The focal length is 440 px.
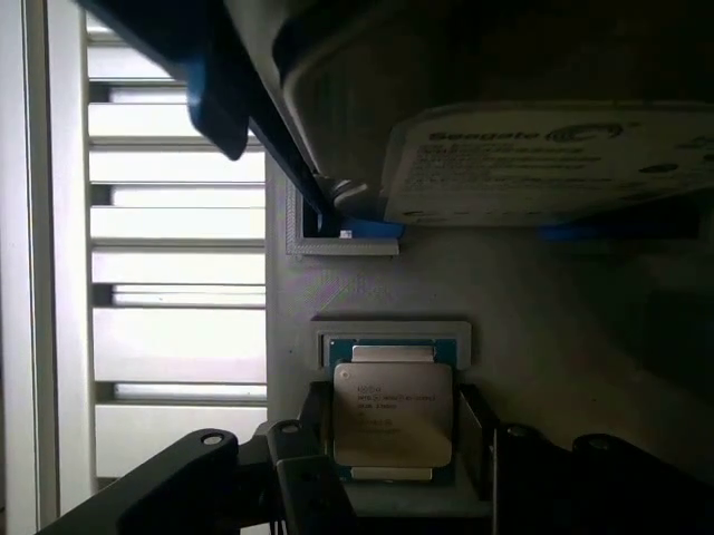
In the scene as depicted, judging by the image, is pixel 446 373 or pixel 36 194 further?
pixel 36 194

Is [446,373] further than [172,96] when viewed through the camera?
No

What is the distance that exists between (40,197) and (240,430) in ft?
0.405

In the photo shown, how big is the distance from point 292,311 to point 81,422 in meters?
0.099

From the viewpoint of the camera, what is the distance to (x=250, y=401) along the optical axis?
17.6cm

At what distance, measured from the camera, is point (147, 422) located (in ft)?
0.580

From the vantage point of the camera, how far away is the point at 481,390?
167 millimetres

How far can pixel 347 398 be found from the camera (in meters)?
0.149

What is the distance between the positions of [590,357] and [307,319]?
0.109 m

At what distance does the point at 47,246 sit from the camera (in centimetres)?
17.7

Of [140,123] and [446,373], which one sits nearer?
[446,373]

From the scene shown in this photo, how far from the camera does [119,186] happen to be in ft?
0.571

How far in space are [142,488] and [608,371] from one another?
0.526ft

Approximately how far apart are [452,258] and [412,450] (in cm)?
7.0

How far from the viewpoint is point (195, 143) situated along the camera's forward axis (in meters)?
0.171

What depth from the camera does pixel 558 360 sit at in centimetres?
16.6

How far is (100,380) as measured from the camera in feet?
0.580

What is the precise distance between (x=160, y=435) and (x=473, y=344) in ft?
0.428

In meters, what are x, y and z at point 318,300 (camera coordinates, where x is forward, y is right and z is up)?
(0.167, -0.014, -0.011)

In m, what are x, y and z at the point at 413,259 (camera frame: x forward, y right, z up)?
(0.166, 0.022, 0.005)

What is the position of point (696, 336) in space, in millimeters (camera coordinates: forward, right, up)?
(142, 111, -21)
